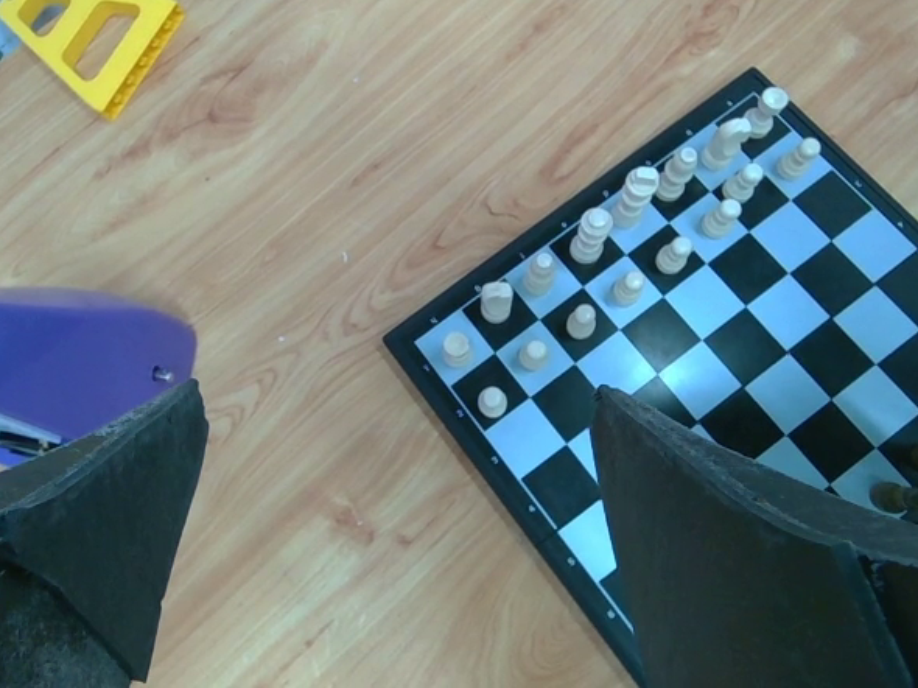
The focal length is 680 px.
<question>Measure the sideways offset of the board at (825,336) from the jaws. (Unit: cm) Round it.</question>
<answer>Maybe 23 centimetres to the right.</answer>
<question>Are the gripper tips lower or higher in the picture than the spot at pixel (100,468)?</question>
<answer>The gripper tips are higher in the picture.</answer>
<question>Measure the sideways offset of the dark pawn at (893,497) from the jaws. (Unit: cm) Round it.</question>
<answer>Maybe 24 centimetres to the right.</answer>
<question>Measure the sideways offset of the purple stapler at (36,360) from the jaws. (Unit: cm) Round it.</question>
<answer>Maybe 16 centimetres to the left.</answer>
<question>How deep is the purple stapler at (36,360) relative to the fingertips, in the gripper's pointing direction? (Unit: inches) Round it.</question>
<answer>It's 4 inches.</answer>
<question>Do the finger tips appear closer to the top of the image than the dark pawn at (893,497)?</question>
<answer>Yes.</answer>
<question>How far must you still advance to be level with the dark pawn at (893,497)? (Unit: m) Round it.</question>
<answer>Around 0.06 metres to go.</answer>
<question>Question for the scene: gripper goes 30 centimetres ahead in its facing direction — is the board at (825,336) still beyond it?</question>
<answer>no</answer>
